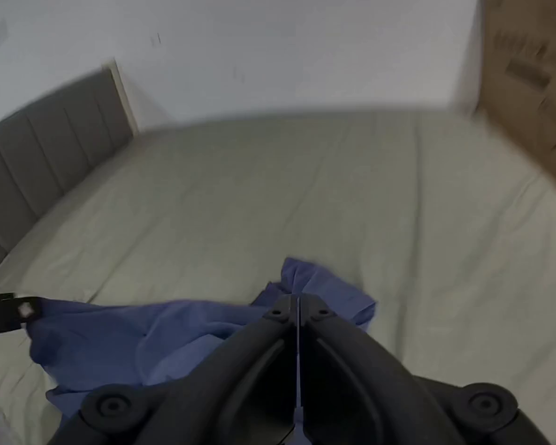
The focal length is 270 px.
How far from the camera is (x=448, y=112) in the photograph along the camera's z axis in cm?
76.9

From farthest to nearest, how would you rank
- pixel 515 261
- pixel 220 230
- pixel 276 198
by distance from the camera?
pixel 276 198 → pixel 220 230 → pixel 515 261

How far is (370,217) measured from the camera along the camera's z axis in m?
0.442

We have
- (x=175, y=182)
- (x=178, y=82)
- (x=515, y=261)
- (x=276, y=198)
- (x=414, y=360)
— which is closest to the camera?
(x=414, y=360)

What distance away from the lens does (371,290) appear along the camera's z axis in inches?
13.26

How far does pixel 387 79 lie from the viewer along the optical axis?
797 millimetres

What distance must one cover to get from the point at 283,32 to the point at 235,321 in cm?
89.8

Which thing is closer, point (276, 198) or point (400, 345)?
point (400, 345)

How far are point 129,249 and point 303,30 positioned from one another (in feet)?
2.777

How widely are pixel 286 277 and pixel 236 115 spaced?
2.784ft

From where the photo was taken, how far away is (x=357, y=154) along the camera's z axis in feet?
2.028

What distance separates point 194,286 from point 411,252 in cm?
33.1

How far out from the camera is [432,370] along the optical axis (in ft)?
0.783

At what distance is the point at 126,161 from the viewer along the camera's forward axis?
848mm

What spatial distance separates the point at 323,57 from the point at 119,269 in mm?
878

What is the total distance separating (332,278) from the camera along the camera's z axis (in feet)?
1.130

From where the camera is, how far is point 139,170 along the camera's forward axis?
76.3 centimetres

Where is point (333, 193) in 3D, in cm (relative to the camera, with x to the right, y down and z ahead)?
(10.9, -5.7, 51.2)

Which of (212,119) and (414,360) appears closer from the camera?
(414,360)

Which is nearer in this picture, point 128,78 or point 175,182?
point 175,182

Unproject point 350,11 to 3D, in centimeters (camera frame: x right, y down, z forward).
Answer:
(23.5, -69.1, 66.8)

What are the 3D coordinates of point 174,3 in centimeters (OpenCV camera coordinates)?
(-42.1, -81.7, 73.6)

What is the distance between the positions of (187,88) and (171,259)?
32.98 inches
